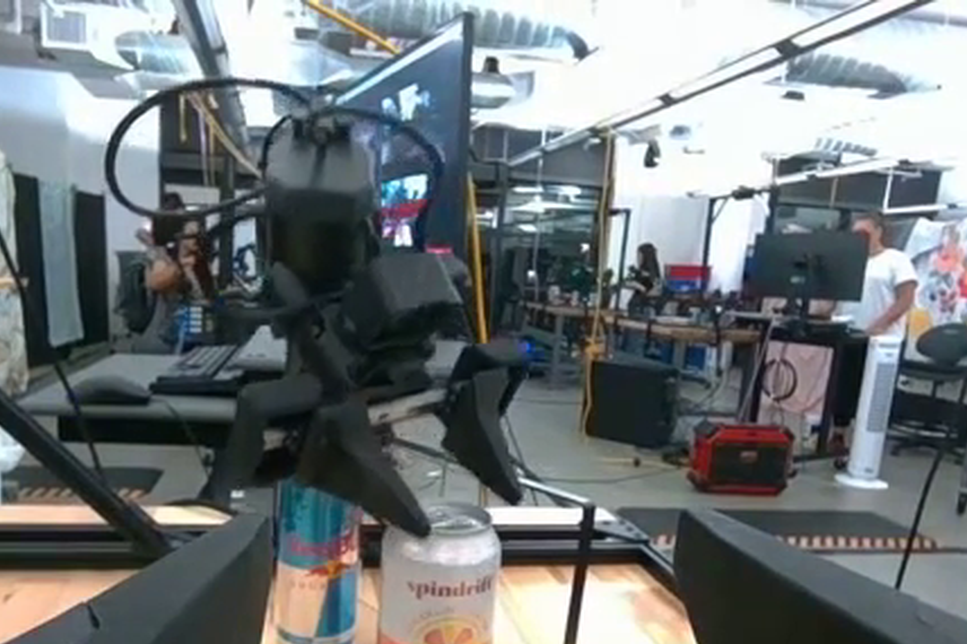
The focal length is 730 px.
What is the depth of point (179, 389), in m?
1.223
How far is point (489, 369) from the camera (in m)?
0.443
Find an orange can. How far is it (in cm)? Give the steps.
Position in the image: (441, 568)
Edges: (381, 617), (491, 623)
Span in the image = sqrt((491 - 381)^2 + (623 - 617)^2) = 110 px
Actual span ≈ 6.2 cm
Depth = focal length * actual span / span in the image = 730 * 6.2 / 110 = 41.1 cm
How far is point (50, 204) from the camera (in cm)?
486.7
